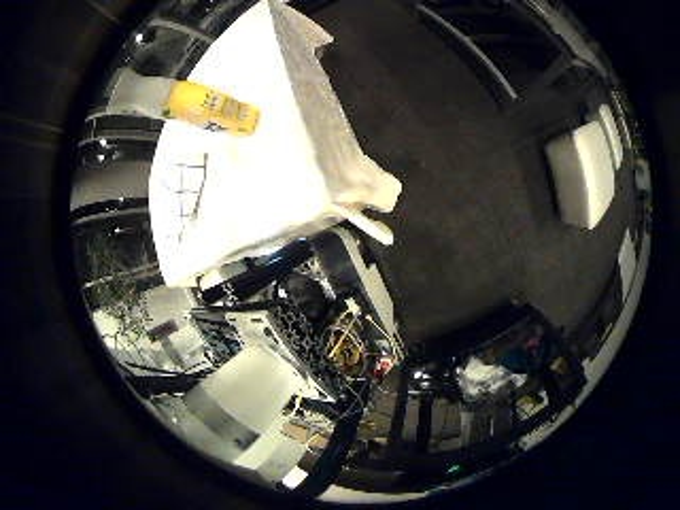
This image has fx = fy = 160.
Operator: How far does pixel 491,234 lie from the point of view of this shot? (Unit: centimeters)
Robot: Pixel 491,234 sits about 70.5 centimeters away.
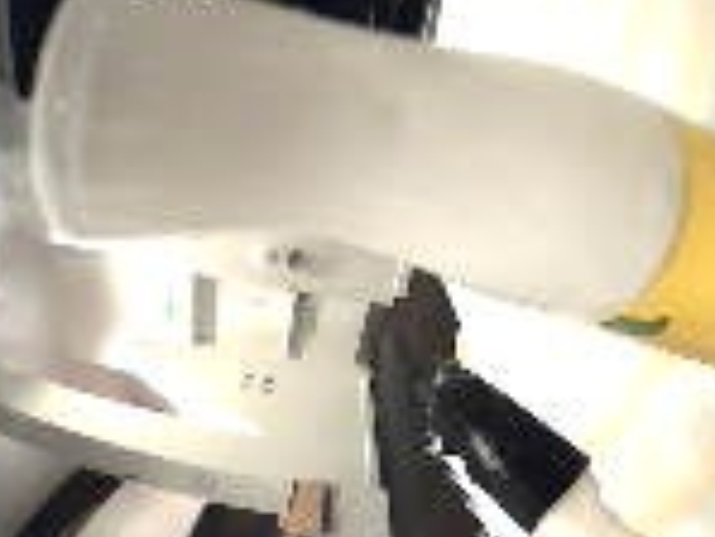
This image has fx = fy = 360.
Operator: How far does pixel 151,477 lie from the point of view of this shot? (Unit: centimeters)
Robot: Pixel 151,477 sits about 220.1 centimeters away.
